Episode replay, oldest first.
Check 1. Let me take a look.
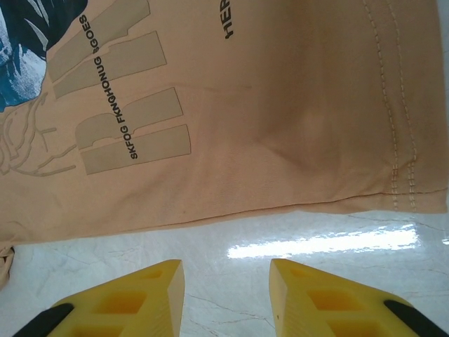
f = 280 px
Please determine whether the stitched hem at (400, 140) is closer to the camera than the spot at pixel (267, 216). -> Yep.
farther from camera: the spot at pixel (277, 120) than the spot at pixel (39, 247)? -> Nope.
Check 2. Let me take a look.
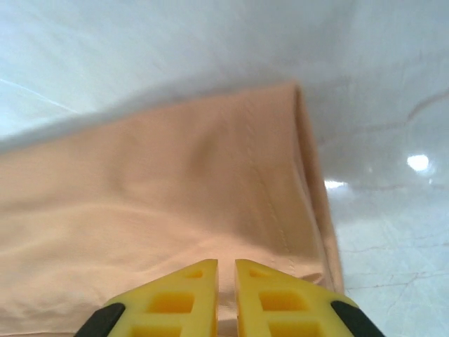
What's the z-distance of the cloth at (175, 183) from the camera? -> 10.1 centimetres.
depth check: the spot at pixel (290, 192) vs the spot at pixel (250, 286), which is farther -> The spot at pixel (290, 192).
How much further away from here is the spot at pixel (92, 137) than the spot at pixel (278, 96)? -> 2.0 centimetres.
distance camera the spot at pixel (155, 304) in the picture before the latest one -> 6.3 centimetres.
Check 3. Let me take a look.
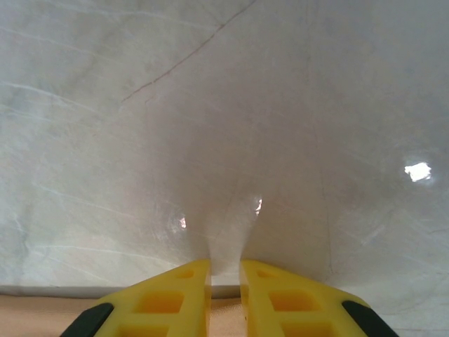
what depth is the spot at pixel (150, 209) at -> 8.6 centimetres.
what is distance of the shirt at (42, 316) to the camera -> 12.2 centimetres.
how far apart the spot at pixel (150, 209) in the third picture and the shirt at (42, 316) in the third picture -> 8.6 centimetres.
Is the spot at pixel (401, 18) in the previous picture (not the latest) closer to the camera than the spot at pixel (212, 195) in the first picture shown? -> Yep.
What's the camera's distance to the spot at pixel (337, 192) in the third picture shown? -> 7.0 centimetres.
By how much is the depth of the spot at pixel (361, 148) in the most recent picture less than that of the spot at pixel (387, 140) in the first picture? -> 5.1 centimetres.
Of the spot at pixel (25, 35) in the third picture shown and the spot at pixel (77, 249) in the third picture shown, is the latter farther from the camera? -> Yep.
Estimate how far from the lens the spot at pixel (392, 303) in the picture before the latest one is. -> 10.8 centimetres.
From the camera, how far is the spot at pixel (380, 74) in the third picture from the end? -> 10.8 centimetres.
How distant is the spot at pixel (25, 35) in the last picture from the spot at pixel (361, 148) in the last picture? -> 8.4 centimetres.
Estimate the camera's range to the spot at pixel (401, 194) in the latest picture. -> 6.6 centimetres.
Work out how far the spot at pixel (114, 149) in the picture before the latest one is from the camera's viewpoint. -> 10.0 centimetres.
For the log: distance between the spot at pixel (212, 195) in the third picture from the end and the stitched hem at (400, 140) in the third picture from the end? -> 9.7 centimetres.
